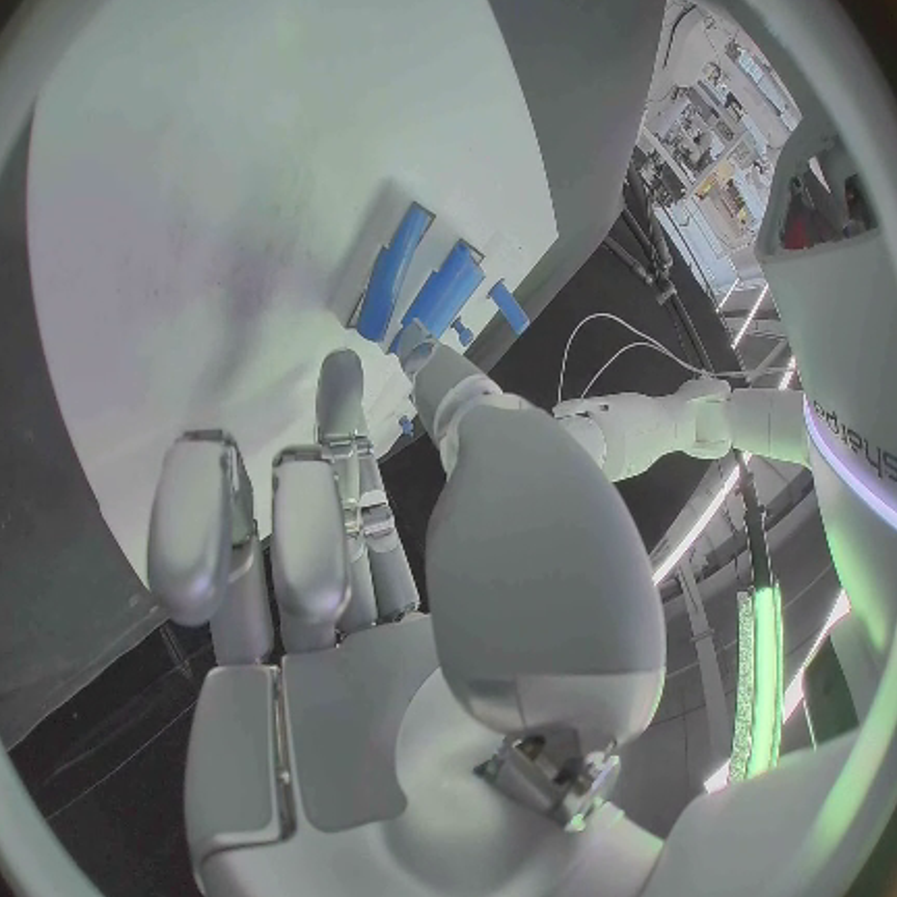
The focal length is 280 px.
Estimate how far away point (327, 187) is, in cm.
7.4
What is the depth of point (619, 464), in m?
0.360
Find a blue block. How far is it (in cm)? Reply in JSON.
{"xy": [395, 268], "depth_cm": 10.7}
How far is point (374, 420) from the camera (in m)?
0.304
